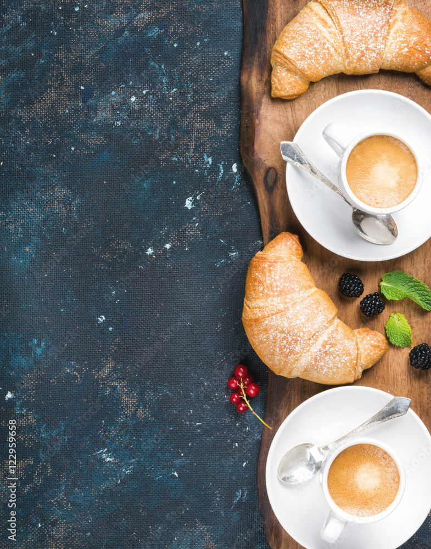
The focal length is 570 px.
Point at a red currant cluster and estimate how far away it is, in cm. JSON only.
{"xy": [243, 390], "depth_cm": 51.9}
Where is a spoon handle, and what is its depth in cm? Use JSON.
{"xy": [377, 418], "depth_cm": 44.5}
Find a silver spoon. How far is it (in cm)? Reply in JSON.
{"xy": [315, 454], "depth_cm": 45.1}
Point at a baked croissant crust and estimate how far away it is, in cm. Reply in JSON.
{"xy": [301, 320], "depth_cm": 45.6}
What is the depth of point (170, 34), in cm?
52.9
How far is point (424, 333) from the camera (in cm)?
47.9
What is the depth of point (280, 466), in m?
0.46
